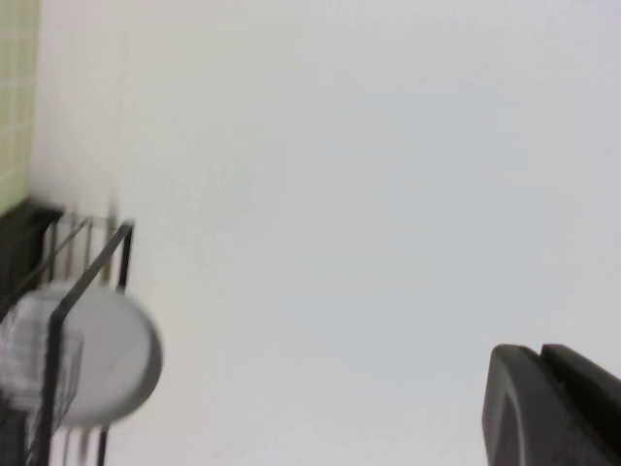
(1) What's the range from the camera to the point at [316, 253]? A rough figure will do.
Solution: It's 31 inches away.
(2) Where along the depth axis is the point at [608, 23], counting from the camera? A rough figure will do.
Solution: I'd estimate 29 inches.
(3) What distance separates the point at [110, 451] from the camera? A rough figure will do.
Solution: Estimated at 33 inches.
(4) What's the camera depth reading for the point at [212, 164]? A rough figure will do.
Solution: Approximately 30 inches.
